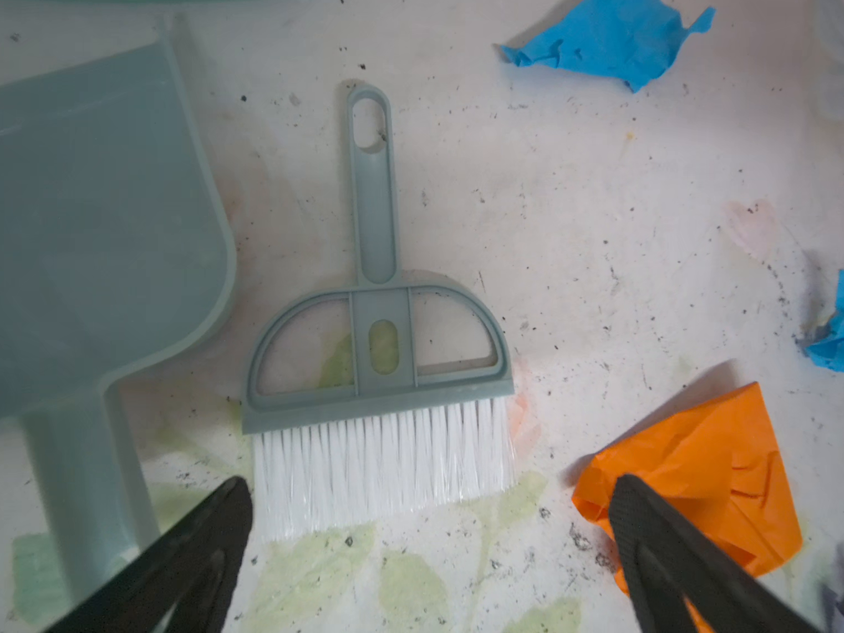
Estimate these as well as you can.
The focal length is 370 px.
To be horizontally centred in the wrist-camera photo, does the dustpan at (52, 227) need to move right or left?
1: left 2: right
2
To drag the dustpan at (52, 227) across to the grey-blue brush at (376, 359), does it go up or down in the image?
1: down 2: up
1
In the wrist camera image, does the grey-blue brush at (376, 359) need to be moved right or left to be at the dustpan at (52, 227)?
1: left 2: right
1
